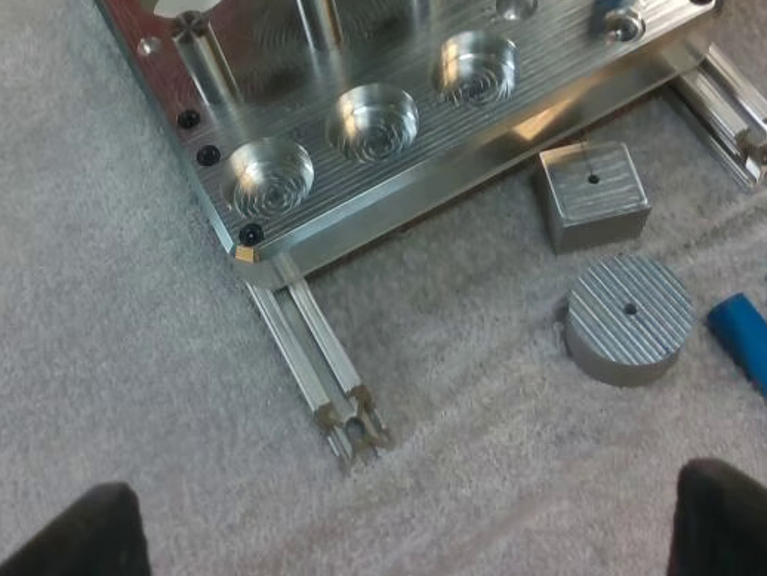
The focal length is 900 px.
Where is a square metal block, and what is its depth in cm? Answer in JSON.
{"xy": [593, 194], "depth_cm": 39.6}
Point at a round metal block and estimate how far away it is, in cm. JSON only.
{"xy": [631, 317], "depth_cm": 37.1}
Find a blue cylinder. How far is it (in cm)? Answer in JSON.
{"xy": [736, 323], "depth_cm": 37.9}
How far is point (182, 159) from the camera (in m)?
0.40
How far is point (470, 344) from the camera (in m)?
0.40
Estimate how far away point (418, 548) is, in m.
0.37
